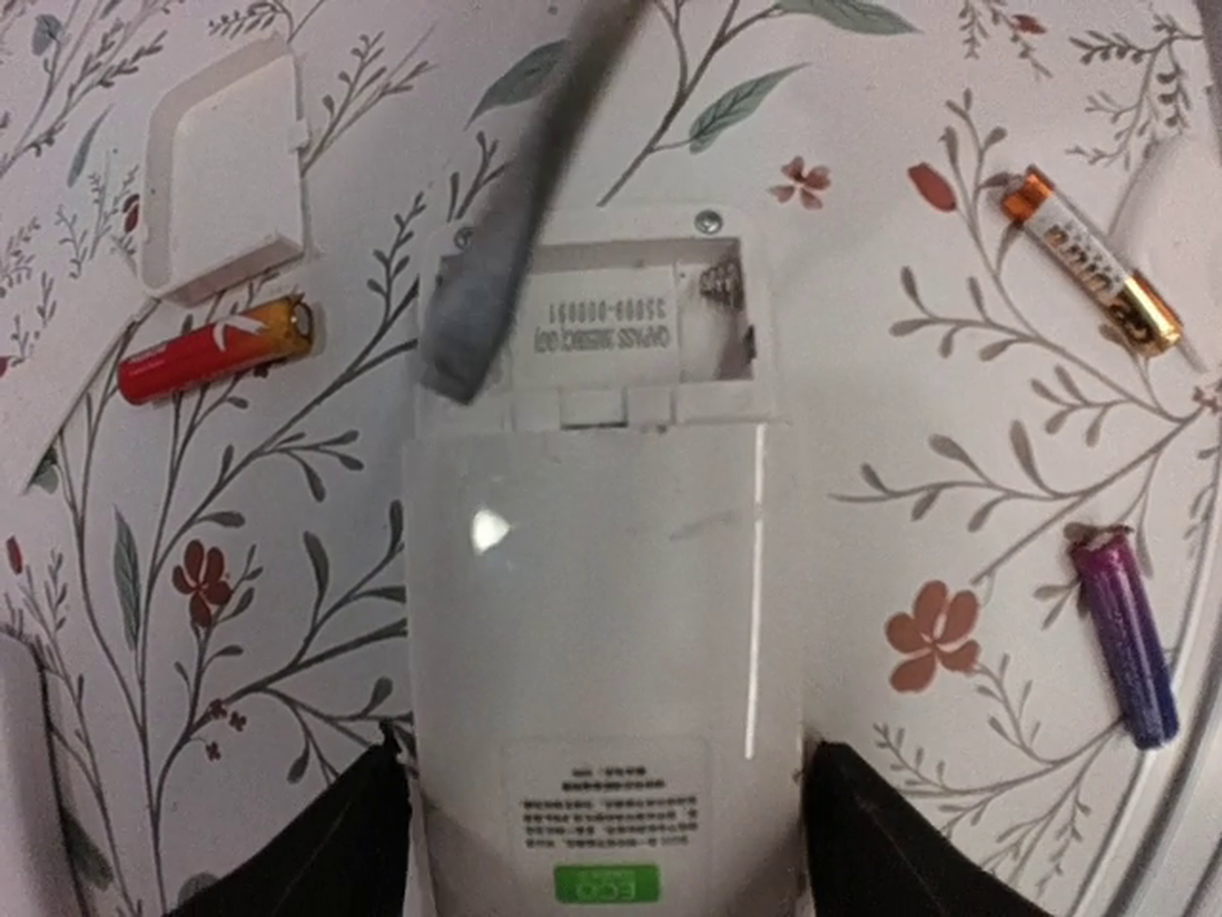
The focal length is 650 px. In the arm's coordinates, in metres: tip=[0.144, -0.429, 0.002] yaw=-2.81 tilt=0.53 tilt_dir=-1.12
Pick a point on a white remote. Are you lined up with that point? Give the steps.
White remote: pixel (602, 631)
Where the gripper would land: (608, 780)
Gap right in the image ≈ 0.001 m
Gap up in the image ≈ 0.027 m
Image right, in the arm's axes = (cos(yaw), sin(yaw)) = (cos(-2.81), sin(-2.81)) = (-0.946, -0.326)
Image up, in the arm's axes = (-sin(yaw), cos(yaw)) = (0.326, -0.946)
Move = gap right × image right + gap up × image up = 0.001 × (-0.946, -0.326) + 0.027 × (0.326, -0.946) = (0.008, -0.026) m
New position = tip + move = (0.144, -0.429) + (0.008, -0.026) = (0.152, -0.455) m
Distance to move = √(0.008² + (-0.026)²) = 0.027 m
Lined up (within 0.02 m)? 0.027 ≥ 0.02, so no
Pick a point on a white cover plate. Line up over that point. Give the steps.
White cover plate: pixel (226, 172)
Where the gripper would land: (608, 780)
Gap right in the image ≈ -0.080 m
Gap up in the image ≈ 0.112 m
Image right, in the arm's axes = (cos(yaw), sin(yaw)) = (cos(-2.81), sin(-2.81)) = (-0.946, -0.326)
Image up, in the arm's axes = (-sin(yaw), cos(yaw)) = (0.326, -0.946)
Move = gap right × image right + gap up × image up = -0.080 × (-0.946, -0.326) + 0.112 × (0.326, -0.946) = (0.112, -0.080) m
New position = tip + move = (0.144, -0.429) + (0.112, -0.080) = (0.256, -0.509) m
Distance to move = √(0.112² + (-0.080)²) = 0.138 m
Lined up already (within 0.02 m)? 0.138 ≥ 0.02, so no
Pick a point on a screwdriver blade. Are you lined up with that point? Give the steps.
Screwdriver blade: pixel (506, 249)
Where the gripper would land: (608, 780)
Gap right in the image ≈ -0.014 m
Gap up in the image ≈ 0.082 m
Image right, in the arm's axes = (cos(yaw), sin(yaw)) = (cos(-2.81), sin(-2.81)) = (-0.946, -0.326)
Image up, in the arm's axes = (-sin(yaw), cos(yaw)) = (0.326, -0.946)
Move = gap right × image right + gap up × image up = -0.014 × (-0.946, -0.326) + 0.082 × (0.326, -0.946) = (0.040, -0.073) m
New position = tip + move = (0.144, -0.429) + (0.040, -0.073) = (0.184, -0.502) m
Distance to move = √(0.040² + (-0.073)²) = 0.083 m
Lined up (within 0.02 m)? 0.083 ≥ 0.02, so no
